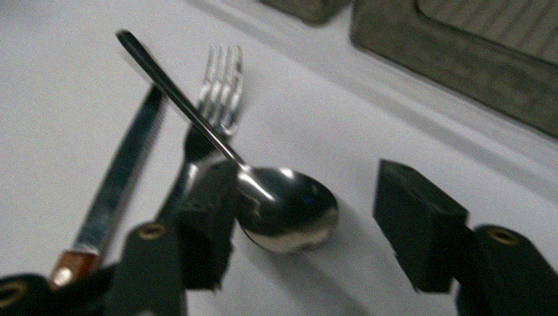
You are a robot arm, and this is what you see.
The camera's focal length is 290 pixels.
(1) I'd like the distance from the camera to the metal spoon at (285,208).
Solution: About 3.4 inches.
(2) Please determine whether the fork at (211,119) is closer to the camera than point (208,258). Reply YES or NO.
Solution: NO.
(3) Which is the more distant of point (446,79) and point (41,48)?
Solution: Point (41,48).
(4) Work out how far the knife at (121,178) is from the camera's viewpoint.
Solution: About 5.3 inches.
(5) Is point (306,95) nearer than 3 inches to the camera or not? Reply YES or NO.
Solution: NO.
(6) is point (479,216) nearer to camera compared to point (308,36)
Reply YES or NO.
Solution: YES.
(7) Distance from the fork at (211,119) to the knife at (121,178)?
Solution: About 2.0 inches.
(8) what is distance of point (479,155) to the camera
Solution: About 5.0 inches.
